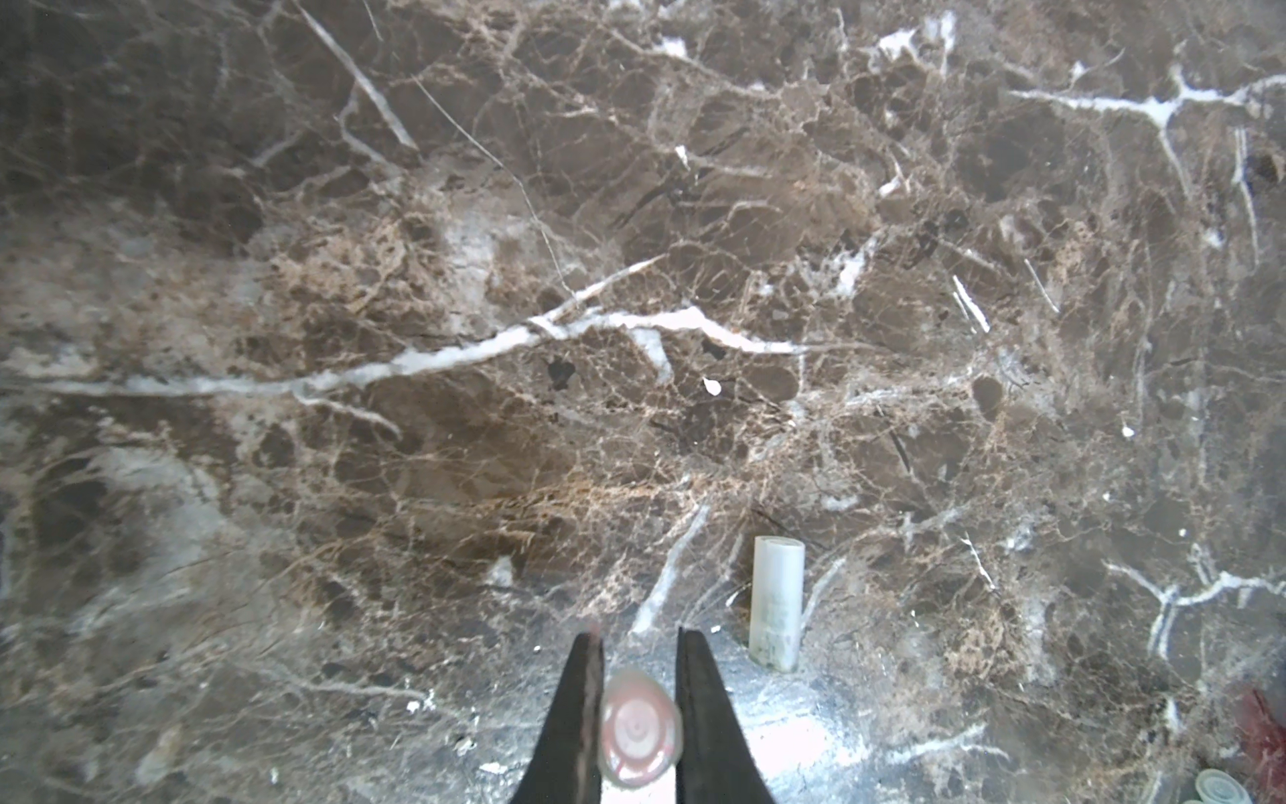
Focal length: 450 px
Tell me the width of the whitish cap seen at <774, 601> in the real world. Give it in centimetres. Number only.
1.6

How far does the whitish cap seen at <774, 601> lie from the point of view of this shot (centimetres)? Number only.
14.1

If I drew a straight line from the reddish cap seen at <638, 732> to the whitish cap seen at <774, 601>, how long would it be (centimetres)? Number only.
8.6

